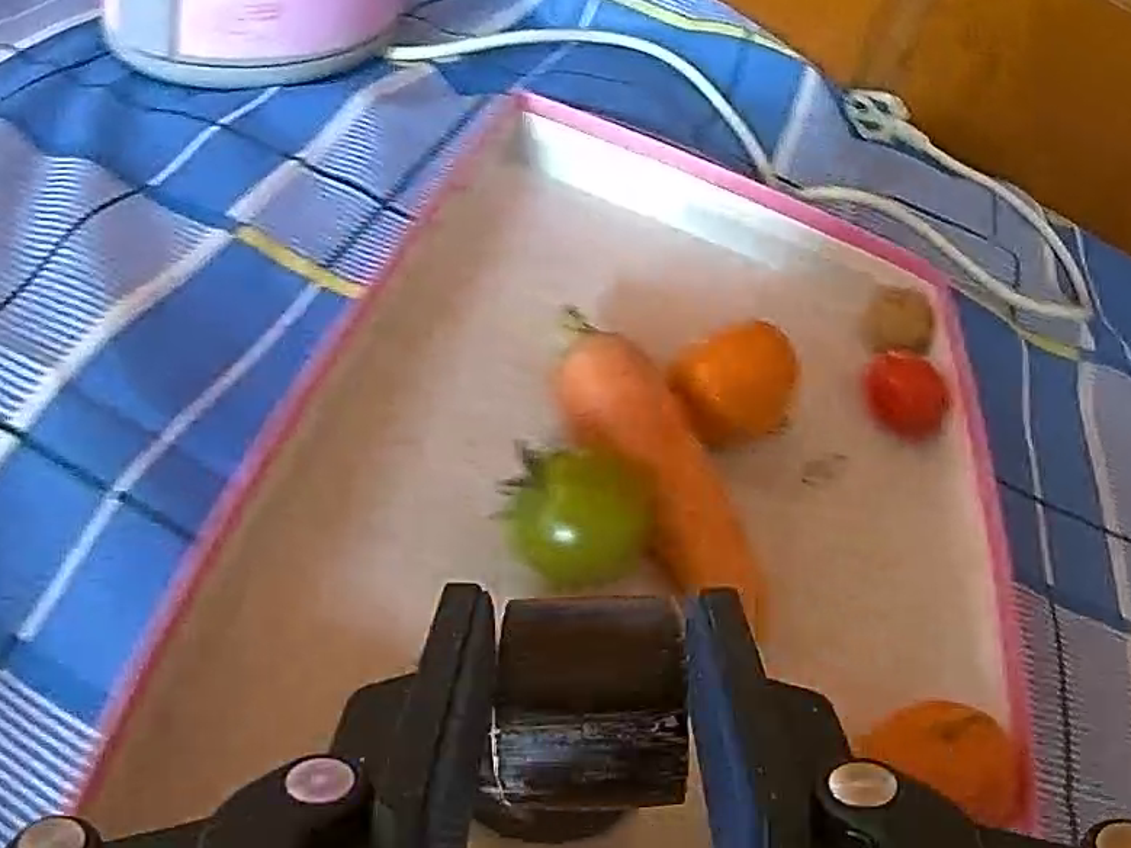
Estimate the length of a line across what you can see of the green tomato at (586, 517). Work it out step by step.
Real size ≈ 3.5 cm
Edges: (501, 517), (652, 517)
Apparent size = 652 − 501 = 151 px
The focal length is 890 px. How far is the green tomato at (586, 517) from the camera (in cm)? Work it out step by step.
Distance = focal length × real size ÷ apparent size = 890 × 3.5 ÷ 151 = 20.6 cm
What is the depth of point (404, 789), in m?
0.078
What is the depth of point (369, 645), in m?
0.185
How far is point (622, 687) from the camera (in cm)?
11.2
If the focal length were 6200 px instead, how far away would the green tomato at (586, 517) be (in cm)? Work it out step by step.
Distance = focal length × real size ÷ apparent size = 6200 × 3.5 ÷ 151 = 143.7 cm
